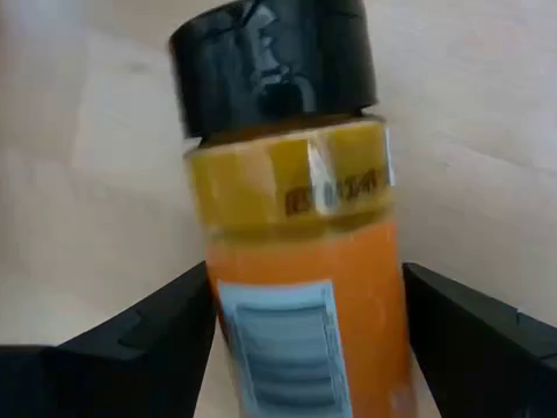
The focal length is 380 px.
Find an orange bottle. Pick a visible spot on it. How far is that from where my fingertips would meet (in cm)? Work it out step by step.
Where the fingertips would meet: at (299, 277), depth ≈ 11.0 cm
Orange bottle: at (288, 164), depth ≈ 6.8 cm
Forward = object depth − fingertip depth = 6.8 − 11.0 = -4.2 cm
Right of the fingertips ≈ -0.6 cm
Down from the fingertips ≈ -2.8 cm
Total distance = √(forward² + right² + down²) = √((-4.2)² + (-0.6)² + (-2.8)²) = 5.1 cm
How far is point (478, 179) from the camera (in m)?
0.105
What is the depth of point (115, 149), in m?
0.128
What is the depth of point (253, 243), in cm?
7.3
